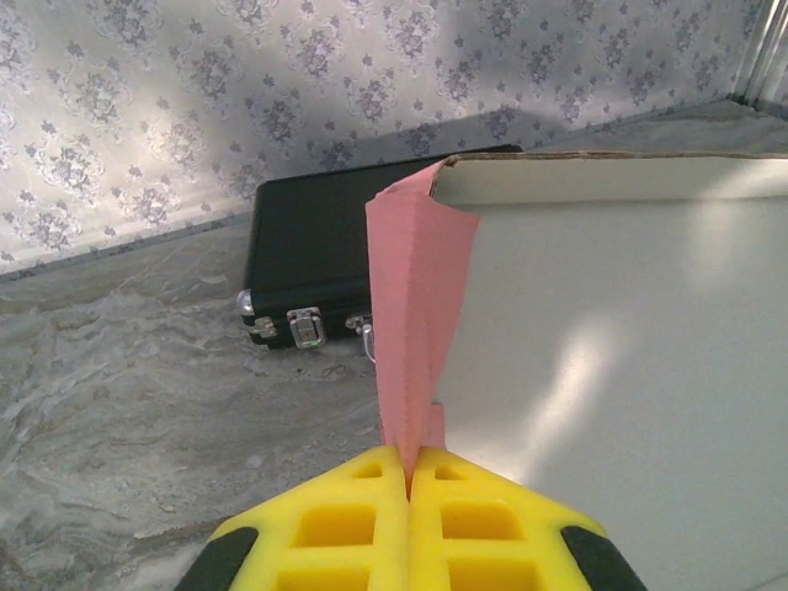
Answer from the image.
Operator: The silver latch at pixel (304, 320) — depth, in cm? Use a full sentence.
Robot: The silver latch at pixel (304, 320) is at a depth of 38.9 centimeters.
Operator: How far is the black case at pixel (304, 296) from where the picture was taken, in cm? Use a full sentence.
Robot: The z-distance from the camera to the black case at pixel (304, 296) is 38.5 centimeters.
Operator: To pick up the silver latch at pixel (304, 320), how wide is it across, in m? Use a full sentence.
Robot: The silver latch at pixel (304, 320) measures 0.024 meters across.
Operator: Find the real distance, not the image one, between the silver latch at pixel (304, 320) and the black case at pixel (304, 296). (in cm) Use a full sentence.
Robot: Between the silver latch at pixel (304, 320) and the black case at pixel (304, 296), the distance is 2.0 centimeters.
